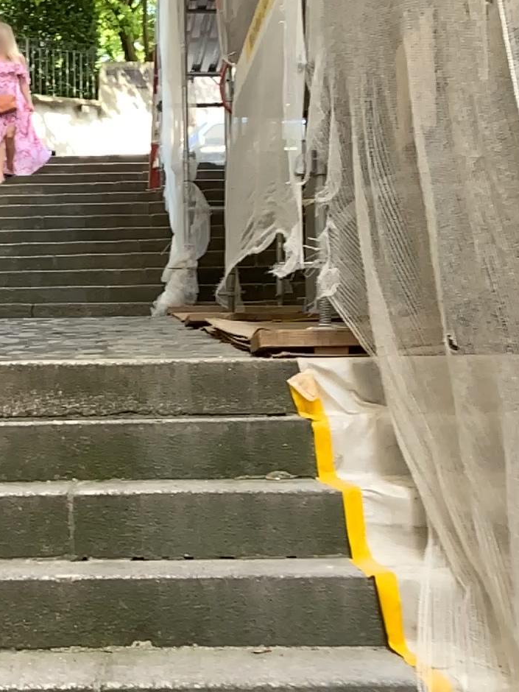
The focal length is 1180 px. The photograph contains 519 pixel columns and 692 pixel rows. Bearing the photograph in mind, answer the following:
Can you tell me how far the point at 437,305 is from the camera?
254 centimetres

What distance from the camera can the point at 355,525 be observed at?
2.82 metres

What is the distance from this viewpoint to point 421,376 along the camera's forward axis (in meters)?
2.75

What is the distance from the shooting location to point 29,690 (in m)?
2.24

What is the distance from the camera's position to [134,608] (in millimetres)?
2547

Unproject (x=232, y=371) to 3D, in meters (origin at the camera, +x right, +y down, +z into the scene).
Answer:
(-0.08, 0.08, 3.56)

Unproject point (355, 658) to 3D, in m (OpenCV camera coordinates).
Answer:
(0.19, 0.62, 2.35)

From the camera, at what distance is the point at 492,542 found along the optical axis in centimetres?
223

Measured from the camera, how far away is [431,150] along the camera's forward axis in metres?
2.51

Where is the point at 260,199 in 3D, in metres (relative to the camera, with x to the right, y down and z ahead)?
(0.00, -0.57, 4.62)

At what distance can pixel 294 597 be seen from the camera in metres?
2.59

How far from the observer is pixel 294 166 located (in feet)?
13.7
